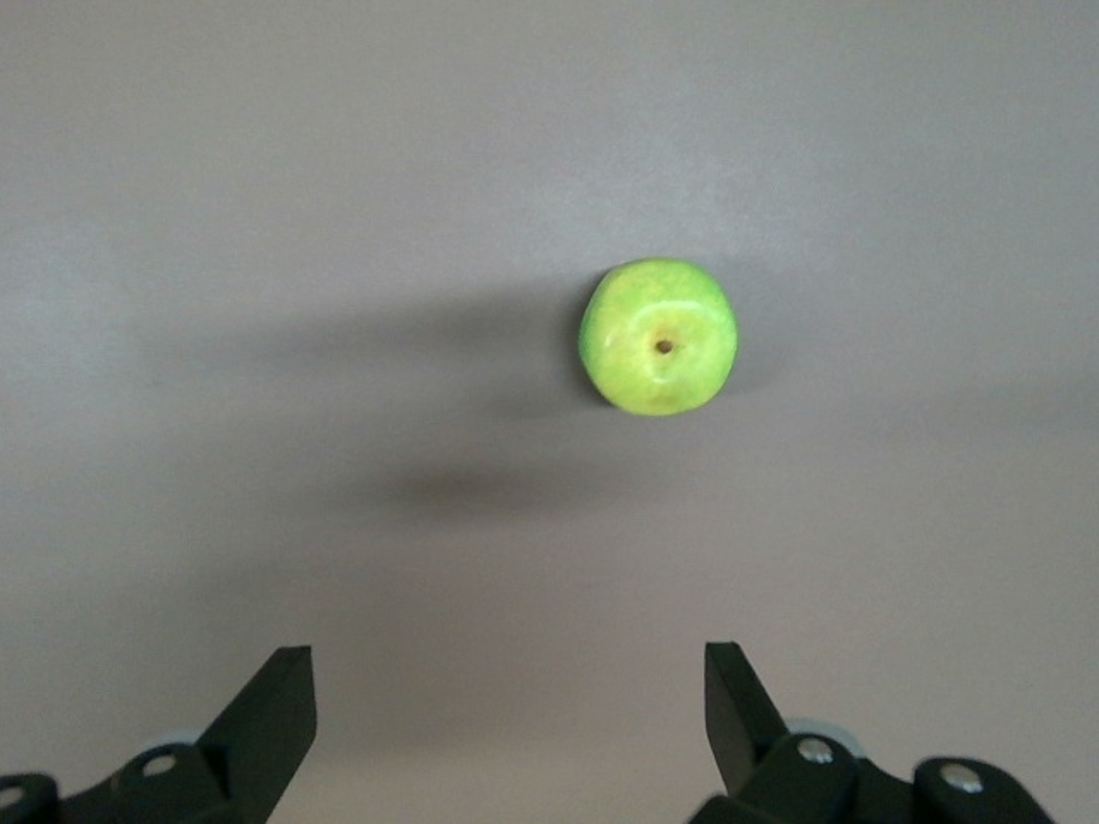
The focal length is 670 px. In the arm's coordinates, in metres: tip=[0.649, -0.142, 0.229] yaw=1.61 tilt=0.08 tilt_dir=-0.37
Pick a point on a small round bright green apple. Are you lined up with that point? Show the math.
Small round bright green apple: pixel (658, 327)
Where the gripper would land: (543, 442)
Gap right in the image ≈ 0.059 m
Gap up in the image ≈ 0.071 m
Image right, in the arm's axes = (cos(yaw), sin(yaw)) = (cos(1.61), sin(1.61)) = (-0.039, 0.999)
Image up, in the arm's axes = (-sin(yaw), cos(yaw)) = (-0.999, -0.039)
Move = gap right × image right + gap up × image up = 0.059 × (-0.039, 0.999) + 0.071 × (-0.999, -0.039) = (-0.073, 0.056) m
New position = tip + move = (0.649, -0.142) + (-0.073, 0.056) = (0.576, -0.086) m
Length of the move = √((-0.073)² + 0.056²) = 0.092 m
Lined up (within 0.02 m)? 0.092 ≥ 0.02, so no
